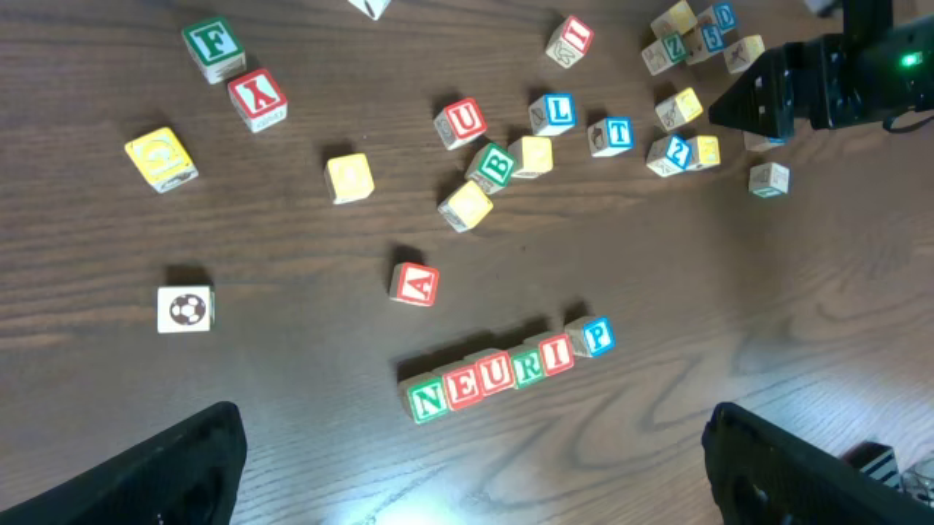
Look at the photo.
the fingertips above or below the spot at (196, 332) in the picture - below
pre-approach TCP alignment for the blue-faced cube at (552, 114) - right by 75 mm; up by 3 mm
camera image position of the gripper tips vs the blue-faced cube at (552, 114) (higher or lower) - lower
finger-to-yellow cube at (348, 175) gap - 302 mm
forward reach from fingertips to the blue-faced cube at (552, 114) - 381 mm
